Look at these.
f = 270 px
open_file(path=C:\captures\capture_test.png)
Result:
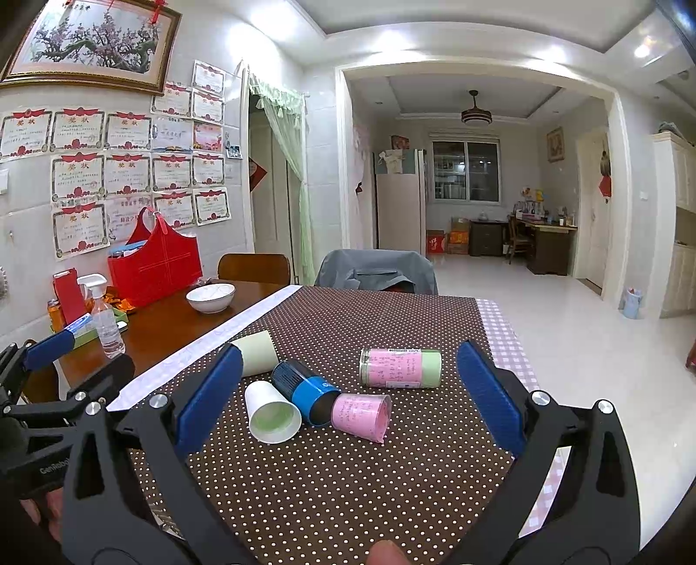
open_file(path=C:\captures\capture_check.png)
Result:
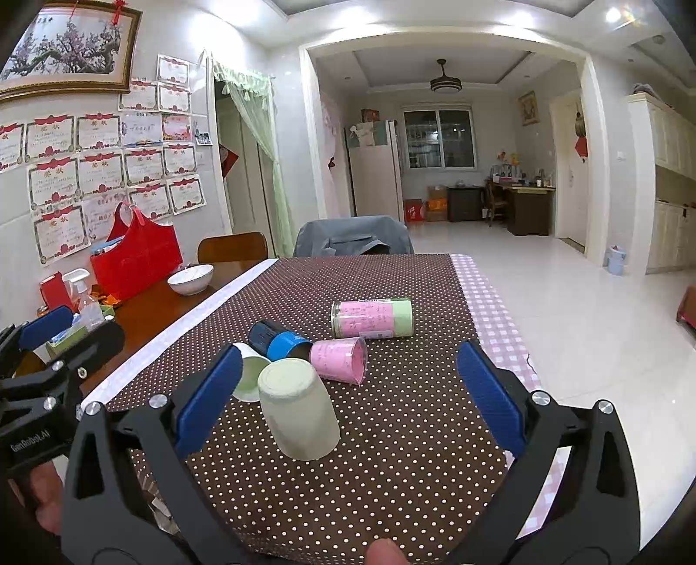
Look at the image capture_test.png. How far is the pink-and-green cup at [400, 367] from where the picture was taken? Roughly 0.40 m from the viewpoint.
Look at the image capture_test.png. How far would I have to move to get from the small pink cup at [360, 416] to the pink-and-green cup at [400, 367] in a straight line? ~0.12 m
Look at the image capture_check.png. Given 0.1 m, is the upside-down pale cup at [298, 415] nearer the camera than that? No.
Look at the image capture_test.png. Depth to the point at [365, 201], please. The point at [365, 201] sits about 3.35 m away.
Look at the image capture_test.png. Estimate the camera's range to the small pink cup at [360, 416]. It's 0.30 m away.
